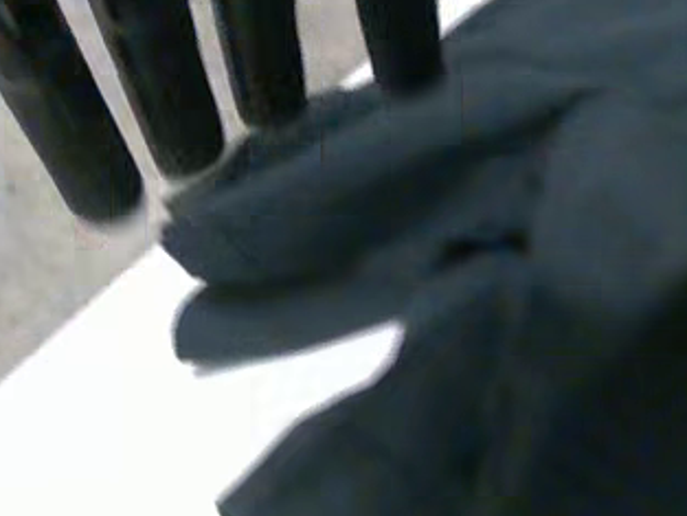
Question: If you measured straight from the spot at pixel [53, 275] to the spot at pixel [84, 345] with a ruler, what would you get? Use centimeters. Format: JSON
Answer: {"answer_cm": 10.0}

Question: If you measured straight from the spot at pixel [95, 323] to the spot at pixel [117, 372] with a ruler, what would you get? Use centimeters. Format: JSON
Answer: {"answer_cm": 12.6}

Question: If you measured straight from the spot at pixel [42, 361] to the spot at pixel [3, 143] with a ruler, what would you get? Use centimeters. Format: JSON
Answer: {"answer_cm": 16.0}

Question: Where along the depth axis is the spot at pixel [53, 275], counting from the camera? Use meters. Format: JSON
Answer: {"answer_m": 0.669}

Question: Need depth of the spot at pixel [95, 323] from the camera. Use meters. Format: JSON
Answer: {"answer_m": 0.621}

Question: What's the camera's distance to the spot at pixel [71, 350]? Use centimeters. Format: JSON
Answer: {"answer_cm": 60.6}

